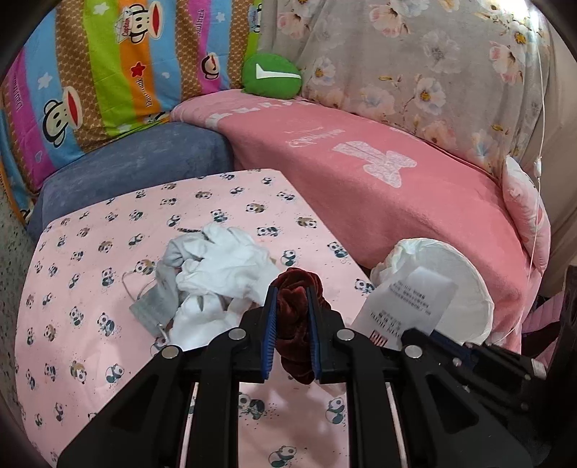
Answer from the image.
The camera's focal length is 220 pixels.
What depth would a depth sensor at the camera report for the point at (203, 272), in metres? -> 0.226 m
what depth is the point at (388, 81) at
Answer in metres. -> 0.773 m
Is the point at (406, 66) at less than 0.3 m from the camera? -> no
